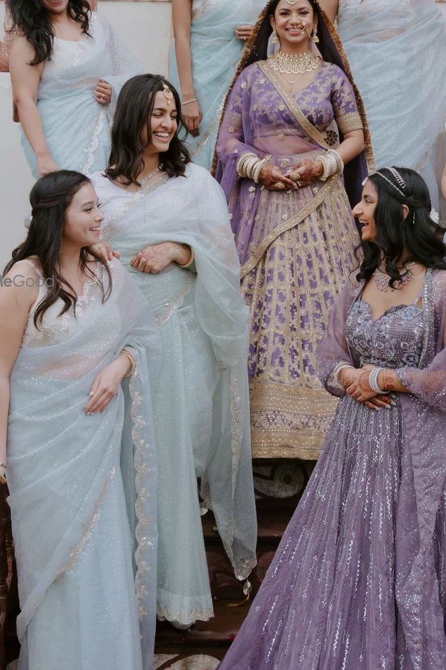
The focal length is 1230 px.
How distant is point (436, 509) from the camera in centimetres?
344

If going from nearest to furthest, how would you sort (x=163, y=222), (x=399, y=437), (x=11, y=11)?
1. (x=399, y=437)
2. (x=163, y=222)
3. (x=11, y=11)

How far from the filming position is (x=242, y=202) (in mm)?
4860

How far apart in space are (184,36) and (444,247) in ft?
8.40

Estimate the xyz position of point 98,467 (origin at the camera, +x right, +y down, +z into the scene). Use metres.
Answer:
(-0.36, 0.39, 3.67)

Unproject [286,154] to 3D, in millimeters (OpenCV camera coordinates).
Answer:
(249, -711, 4849)

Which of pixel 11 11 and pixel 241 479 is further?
pixel 11 11

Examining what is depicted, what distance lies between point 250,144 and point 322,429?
47.7 inches

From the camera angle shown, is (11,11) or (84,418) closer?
(84,418)

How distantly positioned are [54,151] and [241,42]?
1188 millimetres

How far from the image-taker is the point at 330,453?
3657 mm

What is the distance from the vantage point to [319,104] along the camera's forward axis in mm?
4827

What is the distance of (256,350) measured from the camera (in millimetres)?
4643

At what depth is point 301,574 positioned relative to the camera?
3589 millimetres

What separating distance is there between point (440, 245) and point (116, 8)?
4.70 metres

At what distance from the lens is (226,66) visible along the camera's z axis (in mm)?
5732

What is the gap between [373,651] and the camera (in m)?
3.37

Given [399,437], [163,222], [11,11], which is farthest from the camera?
[11,11]

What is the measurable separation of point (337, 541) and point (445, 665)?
0.46 meters

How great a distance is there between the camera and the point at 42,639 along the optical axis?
11.9ft

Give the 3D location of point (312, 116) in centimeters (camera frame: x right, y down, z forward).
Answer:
(35, -86, 483)

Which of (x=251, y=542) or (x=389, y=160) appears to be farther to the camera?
(x=389, y=160)

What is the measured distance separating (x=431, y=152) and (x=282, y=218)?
114 centimetres
